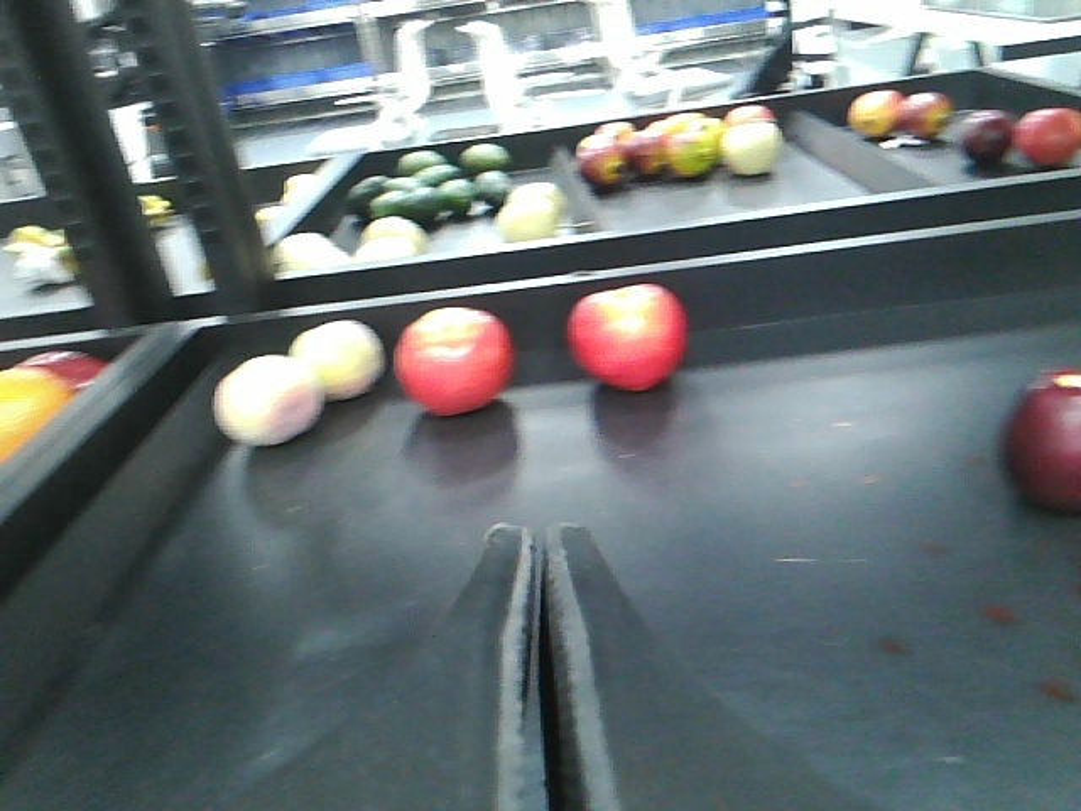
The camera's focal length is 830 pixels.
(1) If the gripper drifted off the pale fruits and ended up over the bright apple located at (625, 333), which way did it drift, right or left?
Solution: right
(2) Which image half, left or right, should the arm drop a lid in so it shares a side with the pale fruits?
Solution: left
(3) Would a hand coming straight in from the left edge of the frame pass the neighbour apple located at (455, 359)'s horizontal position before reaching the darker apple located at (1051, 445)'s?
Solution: yes
